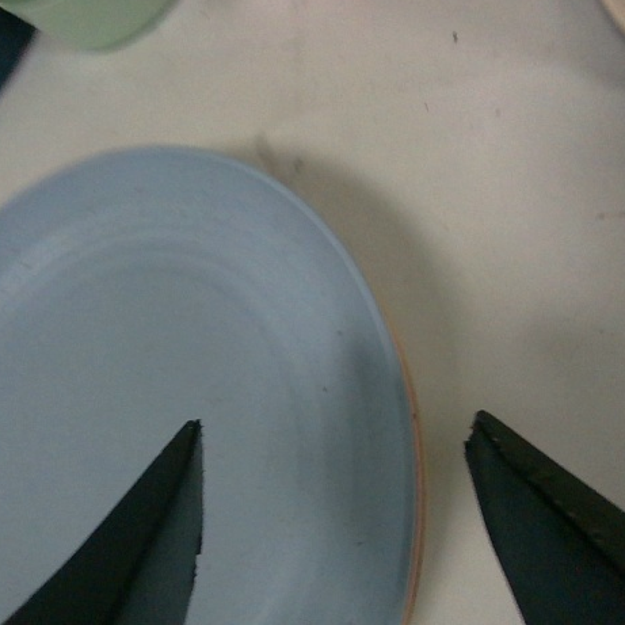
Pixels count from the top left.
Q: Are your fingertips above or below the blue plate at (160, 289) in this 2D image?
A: Below.
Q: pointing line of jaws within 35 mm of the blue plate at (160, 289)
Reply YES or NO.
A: NO.
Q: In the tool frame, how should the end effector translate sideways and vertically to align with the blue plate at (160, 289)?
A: 51 mm left / 32 mm down.
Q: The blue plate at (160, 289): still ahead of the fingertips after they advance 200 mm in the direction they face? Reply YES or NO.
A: NO.
